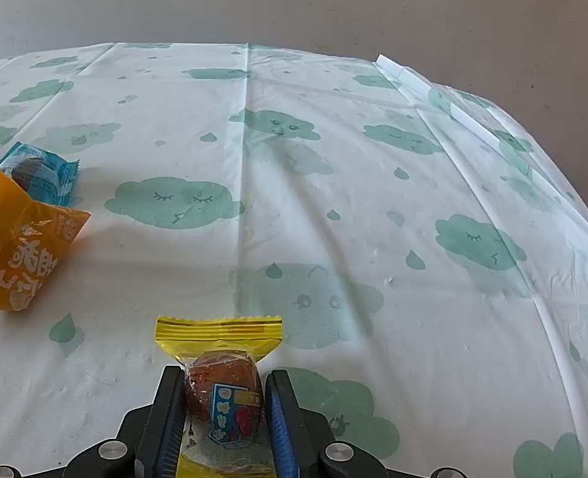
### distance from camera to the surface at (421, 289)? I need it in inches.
7.0

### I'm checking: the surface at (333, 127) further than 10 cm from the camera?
yes

